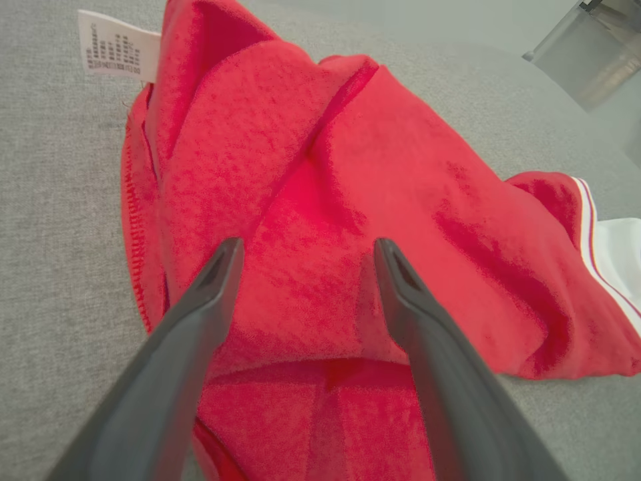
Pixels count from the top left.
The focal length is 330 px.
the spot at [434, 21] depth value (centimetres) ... 77.0
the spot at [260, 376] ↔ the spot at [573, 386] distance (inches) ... 7.6
